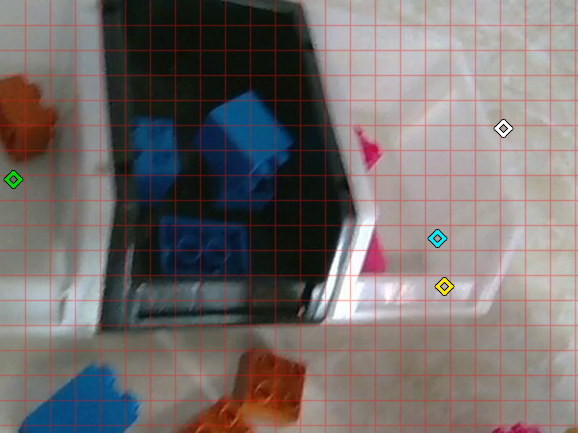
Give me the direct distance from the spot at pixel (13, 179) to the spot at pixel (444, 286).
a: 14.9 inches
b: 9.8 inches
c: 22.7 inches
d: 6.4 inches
b
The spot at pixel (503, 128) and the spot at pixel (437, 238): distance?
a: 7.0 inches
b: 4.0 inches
a
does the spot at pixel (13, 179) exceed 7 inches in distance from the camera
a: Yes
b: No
a
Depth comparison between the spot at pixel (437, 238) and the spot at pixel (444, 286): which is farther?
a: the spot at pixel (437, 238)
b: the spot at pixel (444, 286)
a
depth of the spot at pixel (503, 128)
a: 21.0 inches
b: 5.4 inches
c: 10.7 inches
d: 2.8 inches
a
